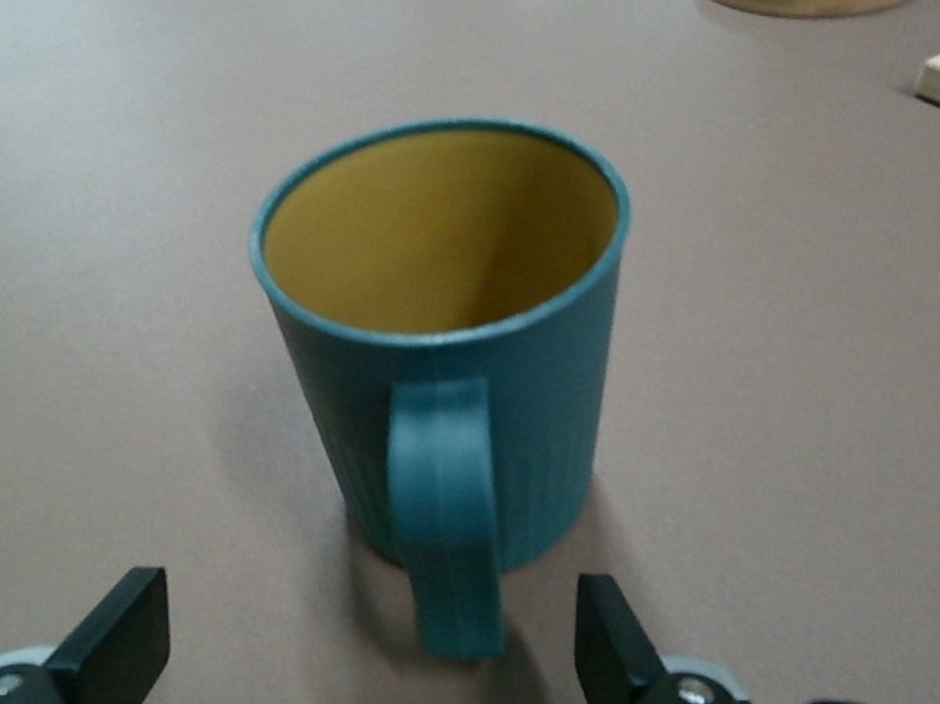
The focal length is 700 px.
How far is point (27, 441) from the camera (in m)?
0.248
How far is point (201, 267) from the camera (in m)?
0.312
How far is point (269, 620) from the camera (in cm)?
19.0
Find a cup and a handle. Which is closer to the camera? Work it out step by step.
Cup: at (437, 258), depth ~ 21.0 cm
Handle: at (441, 491), depth ~ 11.8 cm
Compare the depths: 11.8 < 21.0
Closer to the camera: handle
